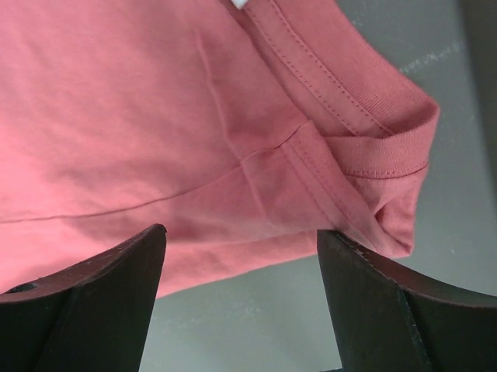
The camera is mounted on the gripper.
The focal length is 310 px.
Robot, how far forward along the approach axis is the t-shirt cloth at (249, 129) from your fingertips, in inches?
roughly 1.0in

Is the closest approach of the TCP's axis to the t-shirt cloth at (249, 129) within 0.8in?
no

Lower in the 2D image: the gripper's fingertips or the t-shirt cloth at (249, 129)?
the gripper's fingertips

